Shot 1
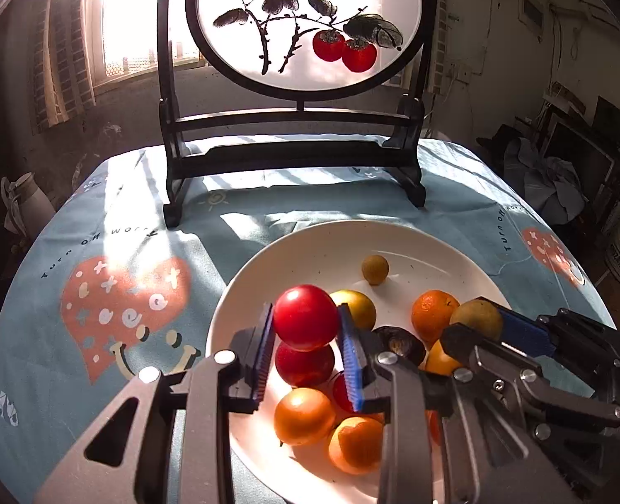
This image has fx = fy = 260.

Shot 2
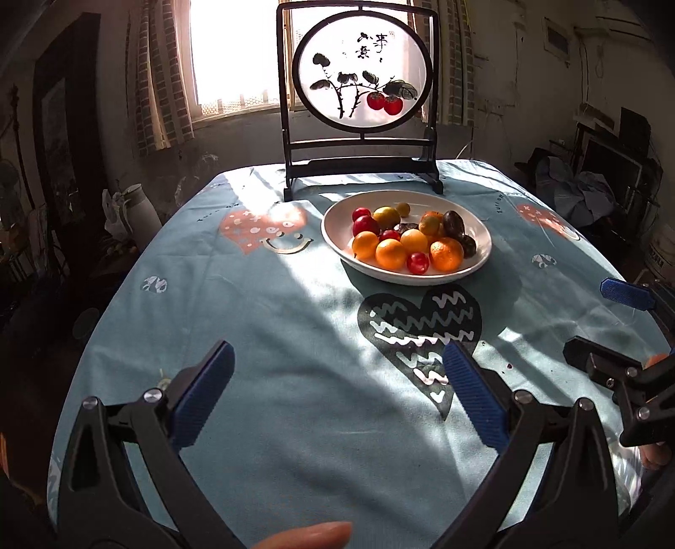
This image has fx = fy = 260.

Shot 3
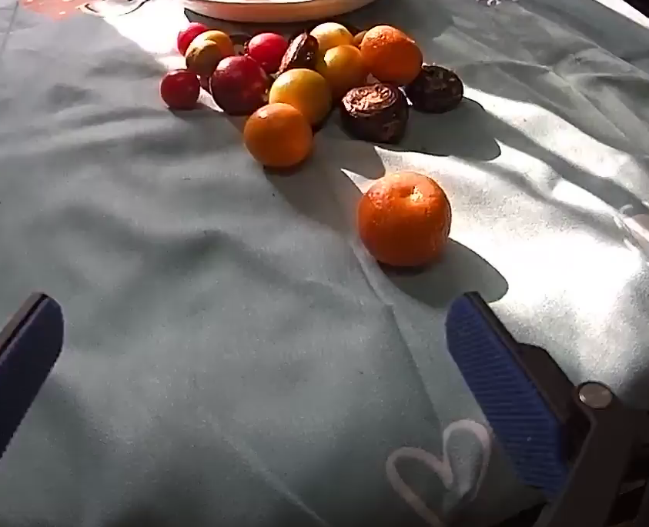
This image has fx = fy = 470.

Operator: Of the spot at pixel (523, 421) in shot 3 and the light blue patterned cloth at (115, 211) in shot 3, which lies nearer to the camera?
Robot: the spot at pixel (523, 421) in shot 3
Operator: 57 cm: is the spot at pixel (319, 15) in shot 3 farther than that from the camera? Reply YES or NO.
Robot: NO
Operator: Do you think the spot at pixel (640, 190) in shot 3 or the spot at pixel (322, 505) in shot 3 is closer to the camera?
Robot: the spot at pixel (322, 505) in shot 3
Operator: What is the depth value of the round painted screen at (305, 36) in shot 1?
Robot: 22.3 cm
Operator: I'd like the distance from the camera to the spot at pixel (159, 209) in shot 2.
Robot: 115.6 cm
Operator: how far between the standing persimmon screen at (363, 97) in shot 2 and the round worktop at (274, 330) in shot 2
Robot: 50.1 cm
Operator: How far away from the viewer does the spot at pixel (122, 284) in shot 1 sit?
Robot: 20.1 cm
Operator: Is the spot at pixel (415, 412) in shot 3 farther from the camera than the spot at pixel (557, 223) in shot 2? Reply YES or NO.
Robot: NO
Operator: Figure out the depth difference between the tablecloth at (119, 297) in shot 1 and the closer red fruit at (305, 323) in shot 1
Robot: 8.7 cm
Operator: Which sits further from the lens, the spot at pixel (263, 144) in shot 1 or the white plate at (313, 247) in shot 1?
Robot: the spot at pixel (263, 144) in shot 1
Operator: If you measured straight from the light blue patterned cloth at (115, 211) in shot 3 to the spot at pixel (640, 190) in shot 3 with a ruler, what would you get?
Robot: 32.8 cm
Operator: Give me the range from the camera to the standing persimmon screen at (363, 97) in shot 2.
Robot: 47.8 cm
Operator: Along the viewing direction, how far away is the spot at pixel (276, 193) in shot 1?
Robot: 33.2 cm
